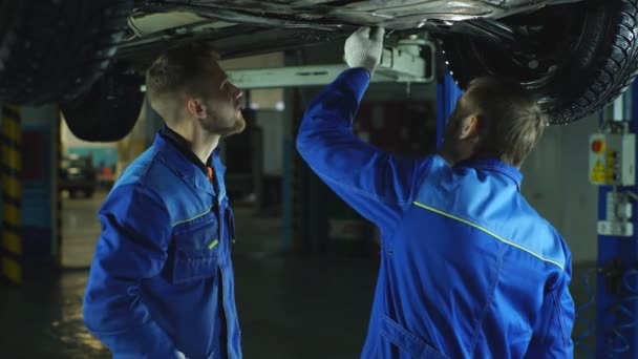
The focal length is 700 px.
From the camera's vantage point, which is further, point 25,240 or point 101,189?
point 101,189

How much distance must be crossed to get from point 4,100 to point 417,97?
8.23 m

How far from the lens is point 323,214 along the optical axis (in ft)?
28.3

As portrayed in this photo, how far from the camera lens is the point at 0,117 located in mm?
6395

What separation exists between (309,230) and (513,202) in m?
7.07

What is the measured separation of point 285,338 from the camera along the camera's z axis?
15.6 ft

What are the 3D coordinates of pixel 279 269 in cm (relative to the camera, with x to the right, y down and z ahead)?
(-42, 95, 744)

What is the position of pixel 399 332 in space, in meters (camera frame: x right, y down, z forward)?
(0.18, 0.35, 1.60)

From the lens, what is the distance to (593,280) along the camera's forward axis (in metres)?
7.20

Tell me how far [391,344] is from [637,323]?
2559 millimetres

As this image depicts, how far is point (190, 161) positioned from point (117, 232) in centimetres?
31

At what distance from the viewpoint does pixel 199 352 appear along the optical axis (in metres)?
1.74

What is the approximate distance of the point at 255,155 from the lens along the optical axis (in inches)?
493

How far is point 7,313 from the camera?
539cm

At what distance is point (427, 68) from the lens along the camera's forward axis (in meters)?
3.04

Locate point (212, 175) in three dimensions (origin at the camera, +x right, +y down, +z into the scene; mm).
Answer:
(-292, -10, 1920)

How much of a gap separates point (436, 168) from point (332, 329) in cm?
366

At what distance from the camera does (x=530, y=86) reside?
2.36 meters

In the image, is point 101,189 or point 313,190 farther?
point 101,189

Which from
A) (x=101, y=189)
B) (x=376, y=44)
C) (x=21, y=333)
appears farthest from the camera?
(x=101, y=189)

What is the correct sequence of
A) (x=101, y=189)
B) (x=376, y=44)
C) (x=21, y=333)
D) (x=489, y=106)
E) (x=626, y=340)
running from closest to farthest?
(x=489, y=106)
(x=376, y=44)
(x=626, y=340)
(x=21, y=333)
(x=101, y=189)

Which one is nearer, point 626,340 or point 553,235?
point 553,235

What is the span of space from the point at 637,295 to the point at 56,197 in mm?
5801
